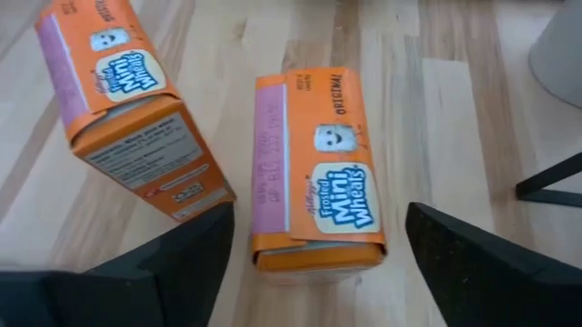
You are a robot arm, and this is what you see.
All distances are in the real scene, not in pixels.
how far away is the spot at (149, 26) from the spot at (73, 131)
Round it. Answer: Around 0.24 m
The spot at (285, 14) — depth? Round it. Answer: Around 0.30 m
Depth of the spot at (73, 131) from the viewer? Round it. Answer: Around 0.10 m
Quick one: depth of the spot at (353, 77)? Round it. Answer: Around 0.11 m
How far away does the spot at (149, 26) sit from the point where this was shot? Round it. Answer: Around 0.29 m
Range to the spot at (462, 64)? Round it. Answer: Around 0.28 m
Is the spot at (304, 188) more in the foreground than the spot at (182, 291)? Answer: No
How far is the spot at (304, 188) away from the spot at (182, 291)? Round it. Answer: Around 0.04 m
